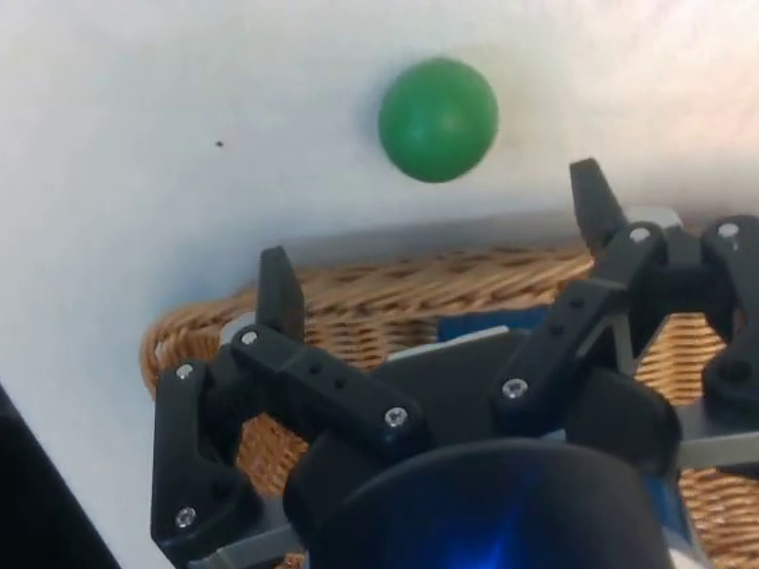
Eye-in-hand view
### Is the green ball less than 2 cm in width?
No

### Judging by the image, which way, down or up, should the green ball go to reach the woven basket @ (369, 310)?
Down

